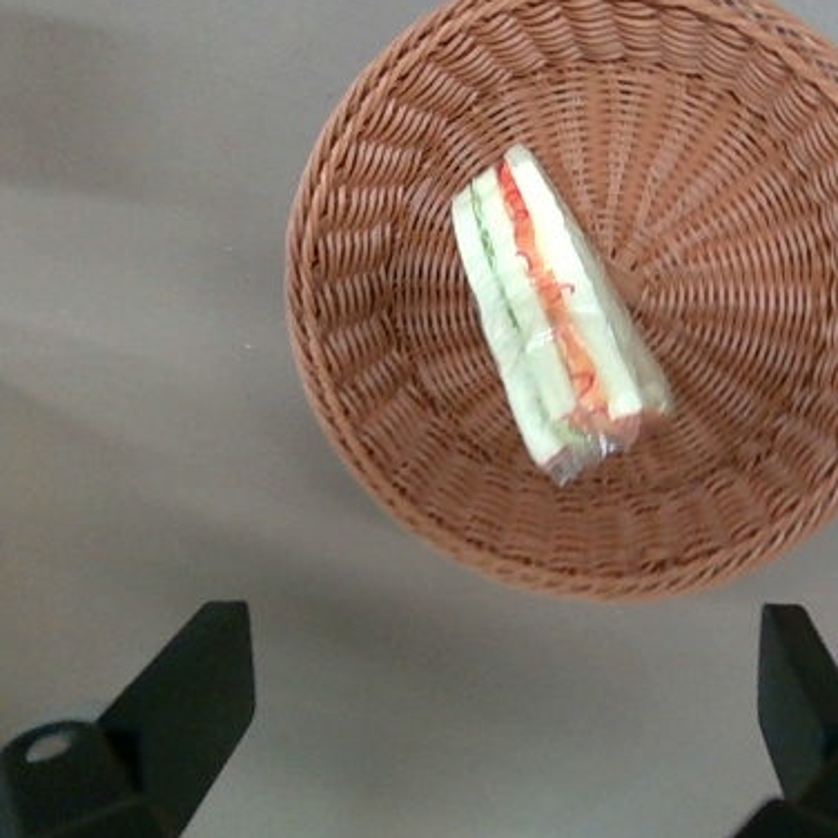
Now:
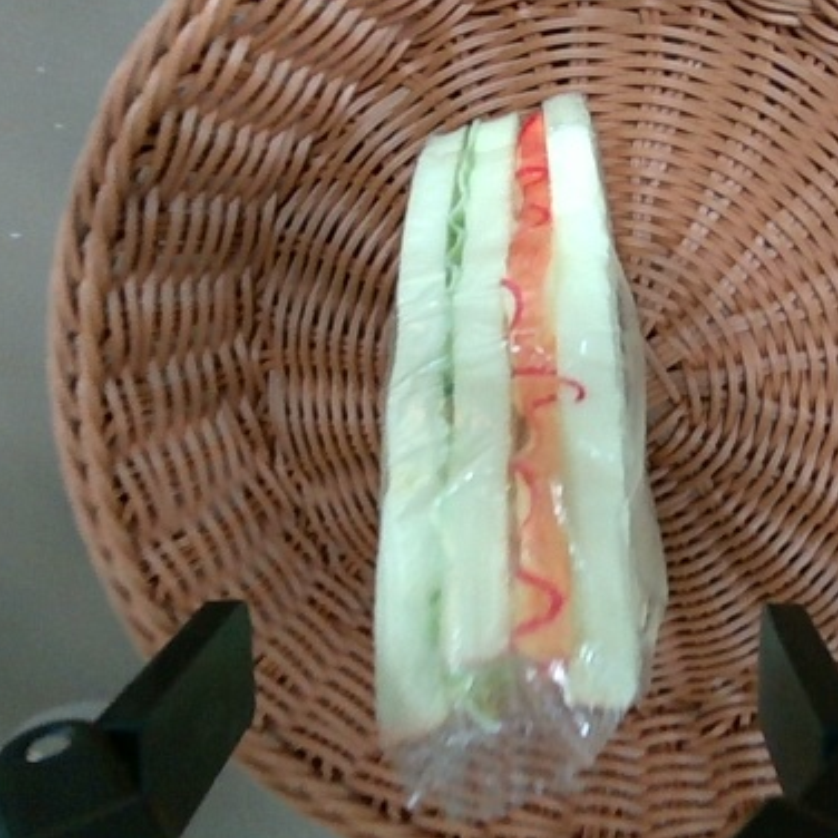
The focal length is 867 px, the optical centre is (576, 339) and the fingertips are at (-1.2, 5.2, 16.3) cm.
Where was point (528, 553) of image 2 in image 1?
[572, 365]
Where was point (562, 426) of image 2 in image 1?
[568, 305]
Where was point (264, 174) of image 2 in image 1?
[373, 254]
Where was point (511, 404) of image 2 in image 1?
[541, 306]
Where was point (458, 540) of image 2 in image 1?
[539, 370]
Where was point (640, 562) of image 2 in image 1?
[636, 359]
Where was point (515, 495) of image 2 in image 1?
[557, 342]
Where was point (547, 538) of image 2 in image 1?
[577, 354]
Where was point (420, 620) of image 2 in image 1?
[536, 411]
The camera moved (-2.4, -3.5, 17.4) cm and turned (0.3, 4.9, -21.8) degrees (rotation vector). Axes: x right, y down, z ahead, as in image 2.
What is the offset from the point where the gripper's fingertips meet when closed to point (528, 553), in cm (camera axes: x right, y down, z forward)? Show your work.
Match in image 1: (572, 365)
Lens distortion: small
Corrected for the turn = (572, 365) rotated by (-0.3, -4.9, 21.8) degrees = (489, 352)
Shift in y = 352 - 553 = -201 px
Pixels from centre = 352 - 339 = 13 px
Depth = (focal length · move down - pixels from centre · move ahead) / shift = (867 · (-3.5) - 13 · 17.4) / (-201) = (-3034.5 - 226.2) / (-201) = -3260.7 / (-201) = 16.2 cm
Right of the camera = (x - centre x) · depth / focal length = (528 - 576) · 16.2 / 867 = -0.9 cm
Down from the camera = (y - centre y) · depth / focal length = (553 - 339) · 16.2 / 867 = 4.0 cm
Offset = (right, down, depth) - fingertips = (-0.9, 4.0, 16.2) - (-1.2, 5.2, 16.3) = (0.3, -1.2, -0.1) cm
Between the fingers? maybe
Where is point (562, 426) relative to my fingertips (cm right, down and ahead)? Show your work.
Match in image 1: (568, 305)
Lens distortion: small
Corrected for the turn = (568, 305) rotated by (-0.3, -4.9, 21.8) degrees = (508, 295)
Shift in y = 295 - 426 = -131 px
Pixels from centre = 295 - 339 = -44 px
Depth = (focal length · move down - pixels from centre · move ahead) / shift = (867 · (-3.5) - (-44) · 17.4) / (-131) = (-3034.5 - (-765.6)) / (-131) = -2268.9 / (-131) = 17.3 cm
Right of the camera = (x - centre x) · depth / focal length = (562 - 576) · 17.3 / 867 = -0.3 cm
Down from the camera = (y - centre y) · depth / focal length = (426 - 339) · 17.3 / 867 = 1.7 cm
Offset = (right, down, depth) - fingertips = (-0.3, 1.7, 17.3) - (-1.2, 5.2, 16.3) = (0.9, -3.5, 1.0) cm
Between the fingers? no
